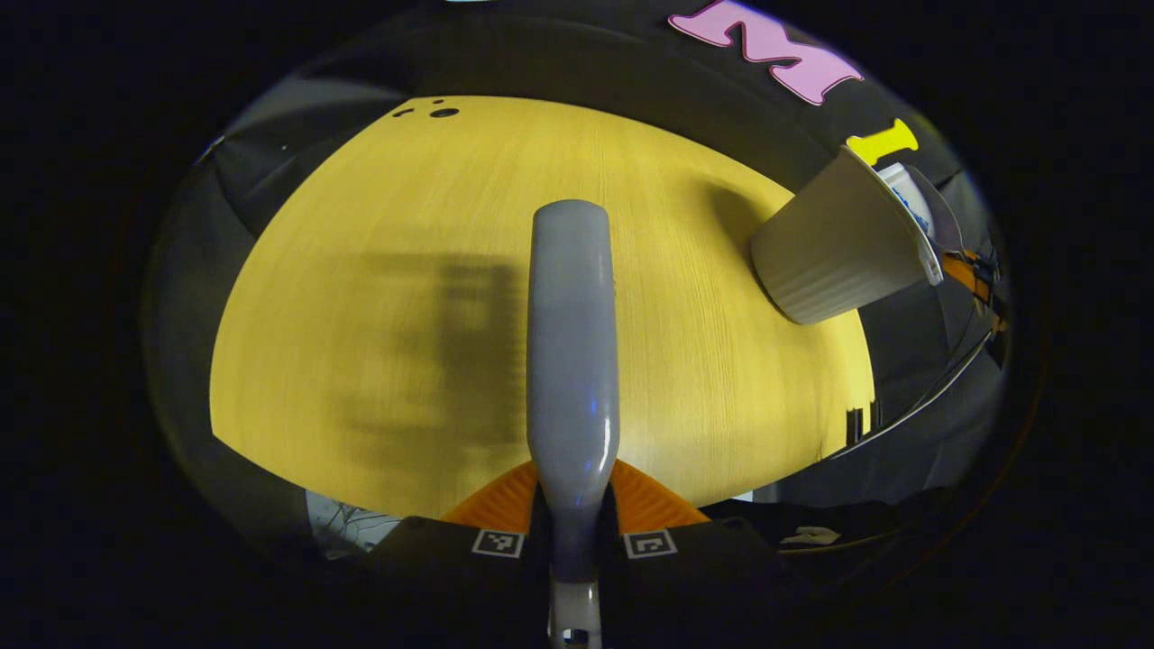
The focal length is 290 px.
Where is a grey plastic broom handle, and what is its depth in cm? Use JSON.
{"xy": [573, 343], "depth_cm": 10.4}
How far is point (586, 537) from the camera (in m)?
0.086
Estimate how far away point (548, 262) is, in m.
0.112
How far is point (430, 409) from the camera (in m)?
0.180
